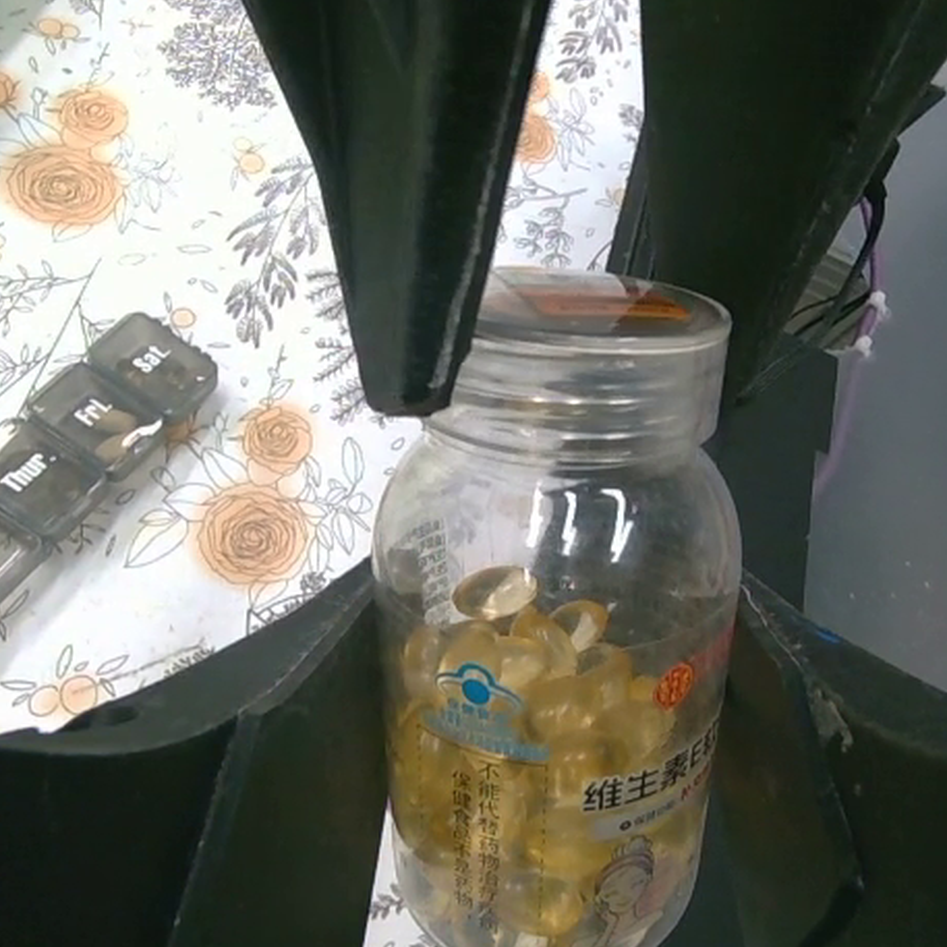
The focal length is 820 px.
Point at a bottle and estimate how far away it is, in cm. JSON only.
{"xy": [558, 539], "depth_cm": 9.3}
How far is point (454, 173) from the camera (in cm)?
7.0
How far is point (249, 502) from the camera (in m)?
0.312
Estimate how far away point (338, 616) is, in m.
0.107
